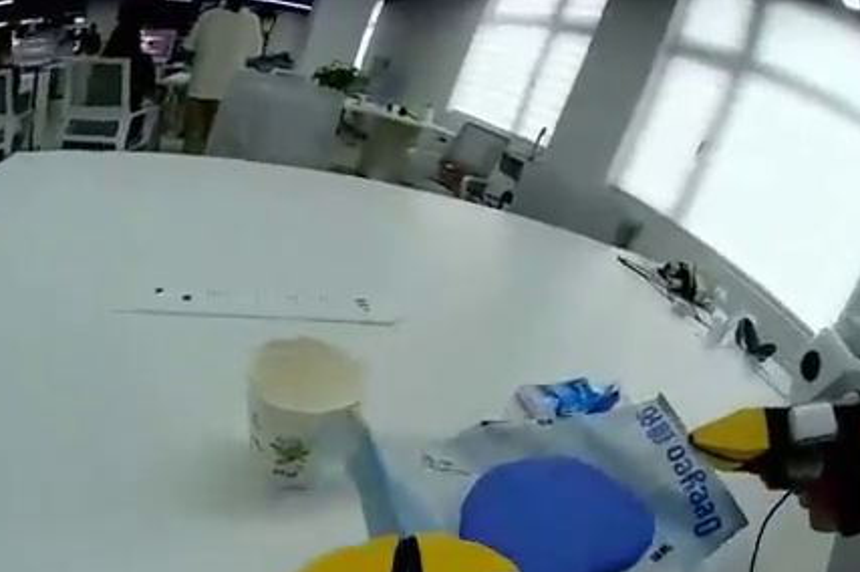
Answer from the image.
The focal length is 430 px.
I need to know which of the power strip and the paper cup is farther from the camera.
The power strip

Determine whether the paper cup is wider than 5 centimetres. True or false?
True

